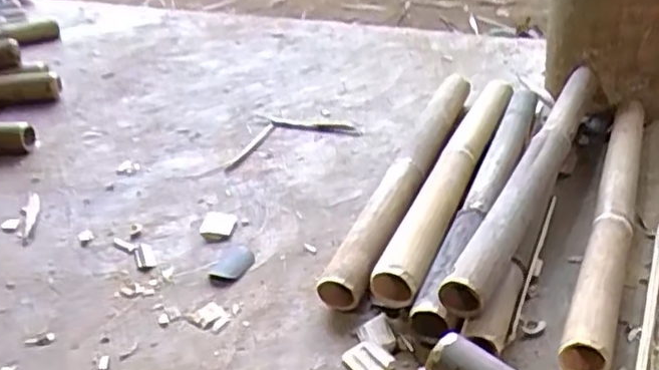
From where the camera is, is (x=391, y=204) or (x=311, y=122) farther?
(x=311, y=122)

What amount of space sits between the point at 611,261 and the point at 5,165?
0.962 m

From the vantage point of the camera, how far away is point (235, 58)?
5.089ft

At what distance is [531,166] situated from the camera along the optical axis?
89.1 centimetres

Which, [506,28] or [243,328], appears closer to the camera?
[243,328]

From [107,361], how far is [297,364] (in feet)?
0.727

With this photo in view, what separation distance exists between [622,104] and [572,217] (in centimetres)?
31.1

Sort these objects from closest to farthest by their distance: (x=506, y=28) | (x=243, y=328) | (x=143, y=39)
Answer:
(x=243, y=328), (x=143, y=39), (x=506, y=28)

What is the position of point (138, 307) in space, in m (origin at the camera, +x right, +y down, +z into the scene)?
(-0.243, 0.156, 0.863)

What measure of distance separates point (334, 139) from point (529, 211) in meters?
0.450

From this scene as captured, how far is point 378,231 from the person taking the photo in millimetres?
860

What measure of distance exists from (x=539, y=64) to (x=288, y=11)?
1.197 metres

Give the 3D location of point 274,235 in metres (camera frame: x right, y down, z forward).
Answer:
(-0.080, 0.072, 0.973)

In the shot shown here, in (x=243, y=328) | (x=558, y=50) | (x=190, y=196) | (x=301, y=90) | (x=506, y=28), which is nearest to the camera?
(x=243, y=328)

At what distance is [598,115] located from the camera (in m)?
1.148

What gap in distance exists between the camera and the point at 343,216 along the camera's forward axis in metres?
1.002

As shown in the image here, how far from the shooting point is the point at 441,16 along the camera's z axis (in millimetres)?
2110

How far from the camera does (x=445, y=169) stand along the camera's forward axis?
977mm

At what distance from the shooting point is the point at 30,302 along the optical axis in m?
0.875

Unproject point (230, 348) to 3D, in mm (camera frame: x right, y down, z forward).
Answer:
(-115, 190, 783)

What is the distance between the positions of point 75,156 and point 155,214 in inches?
10.47

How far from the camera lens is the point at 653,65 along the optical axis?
1.114m

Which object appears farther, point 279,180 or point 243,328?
point 279,180
